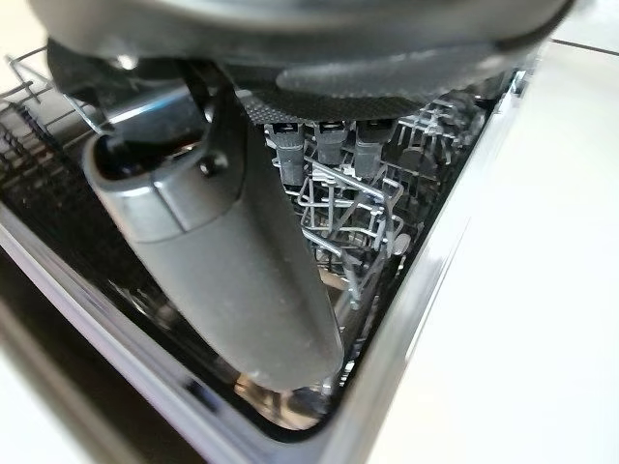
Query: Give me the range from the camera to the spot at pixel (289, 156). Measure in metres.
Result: Approximately 0.16 metres.
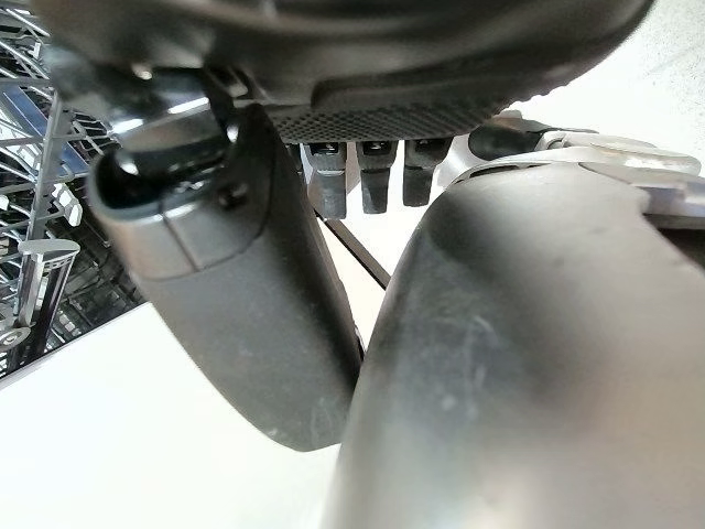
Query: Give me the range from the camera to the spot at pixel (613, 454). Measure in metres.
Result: Approximately 0.04 metres.
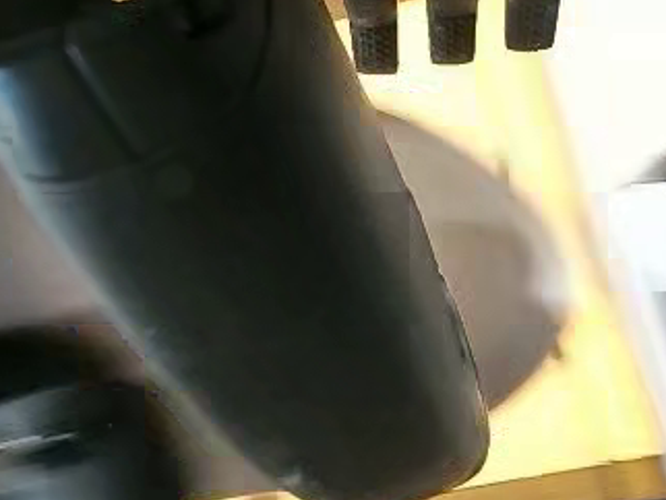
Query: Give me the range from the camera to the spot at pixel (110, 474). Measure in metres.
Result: Approximately 0.14 metres.
